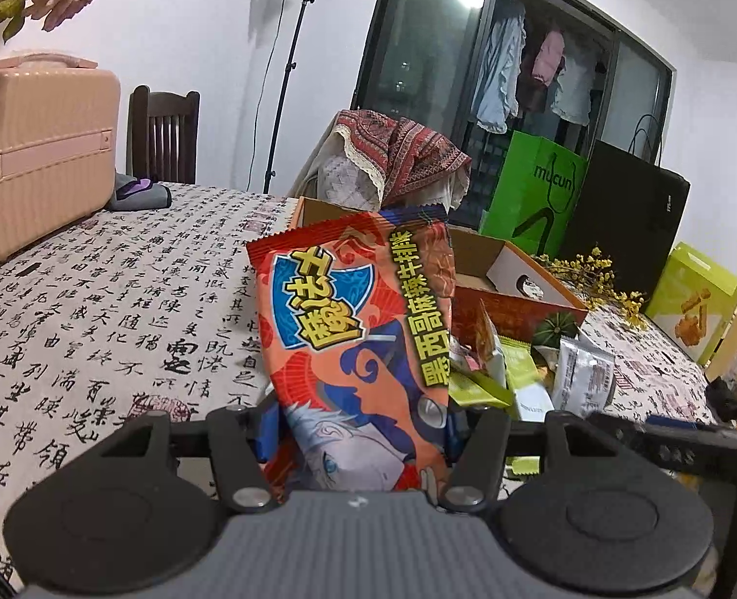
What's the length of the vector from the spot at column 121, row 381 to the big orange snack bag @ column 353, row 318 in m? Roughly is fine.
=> 0.2 m.
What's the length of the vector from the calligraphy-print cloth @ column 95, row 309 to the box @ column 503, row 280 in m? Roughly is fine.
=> 0.5 m.
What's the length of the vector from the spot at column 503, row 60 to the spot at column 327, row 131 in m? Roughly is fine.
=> 1.9 m.
